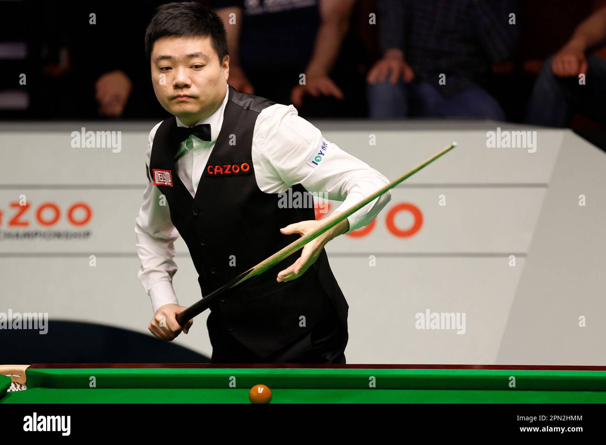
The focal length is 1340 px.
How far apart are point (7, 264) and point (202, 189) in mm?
3687

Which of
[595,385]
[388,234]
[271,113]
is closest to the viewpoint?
[595,385]

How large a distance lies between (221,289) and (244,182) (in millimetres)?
438

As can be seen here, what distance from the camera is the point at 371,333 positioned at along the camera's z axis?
23.9 ft

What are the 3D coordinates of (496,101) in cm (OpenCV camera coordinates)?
(114, -71, 786)

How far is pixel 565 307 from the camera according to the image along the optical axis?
7324 mm

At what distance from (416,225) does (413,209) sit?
0.09 meters

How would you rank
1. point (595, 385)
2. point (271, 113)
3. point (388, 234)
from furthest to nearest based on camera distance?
1. point (388, 234)
2. point (271, 113)
3. point (595, 385)

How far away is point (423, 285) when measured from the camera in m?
7.28

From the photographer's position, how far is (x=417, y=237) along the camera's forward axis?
7.29m

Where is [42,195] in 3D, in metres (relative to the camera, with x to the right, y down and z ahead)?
(-1.44, -0.15, 7.40)

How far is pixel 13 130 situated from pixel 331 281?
3874mm

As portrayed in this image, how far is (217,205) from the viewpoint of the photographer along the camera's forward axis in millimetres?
3994

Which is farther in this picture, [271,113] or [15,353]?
[15,353]

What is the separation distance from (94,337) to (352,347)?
1.45 meters

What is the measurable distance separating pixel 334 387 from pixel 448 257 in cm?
400

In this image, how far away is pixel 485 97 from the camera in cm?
782

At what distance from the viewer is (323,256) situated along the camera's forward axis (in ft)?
14.0

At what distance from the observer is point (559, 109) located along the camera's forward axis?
25.2ft

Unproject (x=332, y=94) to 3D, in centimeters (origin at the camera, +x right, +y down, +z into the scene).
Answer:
(17, -75, 782)

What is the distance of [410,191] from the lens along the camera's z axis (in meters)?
7.25

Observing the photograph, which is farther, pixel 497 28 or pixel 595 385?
pixel 497 28
